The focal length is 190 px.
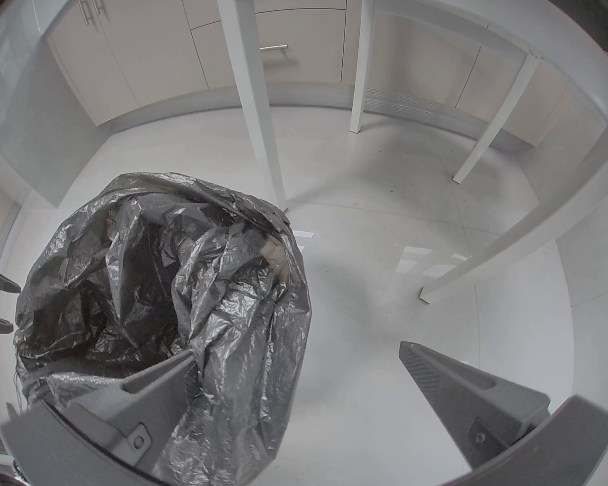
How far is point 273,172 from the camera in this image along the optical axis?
303 mm

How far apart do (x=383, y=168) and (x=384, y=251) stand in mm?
238

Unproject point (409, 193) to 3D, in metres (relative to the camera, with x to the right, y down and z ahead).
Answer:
(0.250, -0.118, 0.417)

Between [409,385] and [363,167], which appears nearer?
[409,385]

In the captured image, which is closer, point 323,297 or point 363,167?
point 323,297

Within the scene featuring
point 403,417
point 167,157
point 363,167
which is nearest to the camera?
point 403,417

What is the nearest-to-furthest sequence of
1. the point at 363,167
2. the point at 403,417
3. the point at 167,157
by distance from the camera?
the point at 403,417 < the point at 363,167 < the point at 167,157

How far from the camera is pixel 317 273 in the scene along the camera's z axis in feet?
1.11

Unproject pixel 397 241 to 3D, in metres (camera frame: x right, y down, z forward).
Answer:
(0.186, -0.003, 0.362)

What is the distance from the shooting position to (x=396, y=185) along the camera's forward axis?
0.43 m

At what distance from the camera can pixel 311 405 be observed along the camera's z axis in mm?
241

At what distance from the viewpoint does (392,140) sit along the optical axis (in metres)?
0.51

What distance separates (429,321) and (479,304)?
0.13 m

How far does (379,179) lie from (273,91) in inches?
19.83

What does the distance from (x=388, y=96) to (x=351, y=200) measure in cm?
44.5

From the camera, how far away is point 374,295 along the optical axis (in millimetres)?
317

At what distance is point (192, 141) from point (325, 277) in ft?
2.05

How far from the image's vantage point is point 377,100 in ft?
1.79

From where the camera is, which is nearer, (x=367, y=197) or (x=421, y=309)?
(x=421, y=309)

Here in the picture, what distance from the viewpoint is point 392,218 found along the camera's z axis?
38.7 cm

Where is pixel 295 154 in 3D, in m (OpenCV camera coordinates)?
(-0.023, -0.235, 0.488)

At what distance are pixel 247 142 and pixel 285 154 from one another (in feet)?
0.46

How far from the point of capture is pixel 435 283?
27.1cm
